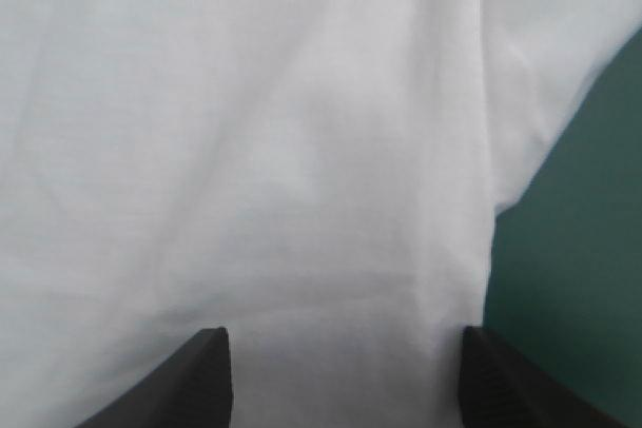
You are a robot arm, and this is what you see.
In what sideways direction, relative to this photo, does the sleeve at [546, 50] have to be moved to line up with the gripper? Left.
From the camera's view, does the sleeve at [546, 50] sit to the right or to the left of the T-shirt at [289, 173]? Right.
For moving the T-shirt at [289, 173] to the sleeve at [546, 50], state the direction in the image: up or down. Up.
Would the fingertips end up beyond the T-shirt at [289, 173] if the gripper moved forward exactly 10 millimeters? No.
